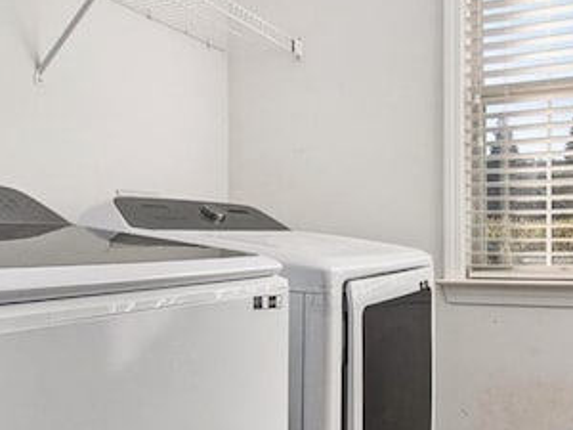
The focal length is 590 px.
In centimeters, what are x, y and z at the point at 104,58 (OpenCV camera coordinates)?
(-52, -45, 190)

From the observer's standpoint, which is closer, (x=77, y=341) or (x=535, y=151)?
(x=77, y=341)

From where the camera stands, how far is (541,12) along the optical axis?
6.15 ft

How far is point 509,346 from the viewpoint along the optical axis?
1838 millimetres

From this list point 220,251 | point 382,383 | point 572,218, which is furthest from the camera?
point 572,218

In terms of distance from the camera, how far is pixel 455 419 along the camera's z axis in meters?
1.92

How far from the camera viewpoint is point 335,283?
3.80 ft

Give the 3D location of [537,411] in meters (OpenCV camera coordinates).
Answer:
(0.81, 0.64, 1.78)

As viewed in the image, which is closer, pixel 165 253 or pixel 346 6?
pixel 165 253

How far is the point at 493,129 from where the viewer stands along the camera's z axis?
1948 mm

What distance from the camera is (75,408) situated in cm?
66

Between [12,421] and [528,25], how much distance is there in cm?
186

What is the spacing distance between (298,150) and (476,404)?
113 cm

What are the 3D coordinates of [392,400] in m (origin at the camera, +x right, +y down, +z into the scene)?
(0.26, 0.45, 1.39)

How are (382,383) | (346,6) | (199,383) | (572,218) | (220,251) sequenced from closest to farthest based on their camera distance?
(199,383) → (220,251) → (382,383) → (572,218) → (346,6)

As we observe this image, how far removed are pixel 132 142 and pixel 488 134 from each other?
116cm

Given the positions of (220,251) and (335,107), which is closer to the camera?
(220,251)

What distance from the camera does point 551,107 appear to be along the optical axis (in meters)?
1.86

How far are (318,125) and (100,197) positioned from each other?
2.67 ft

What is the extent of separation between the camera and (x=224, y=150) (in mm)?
2427

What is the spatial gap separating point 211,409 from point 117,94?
4.33 ft

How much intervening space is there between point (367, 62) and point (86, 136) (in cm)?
97

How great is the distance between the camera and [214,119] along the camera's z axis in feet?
7.79
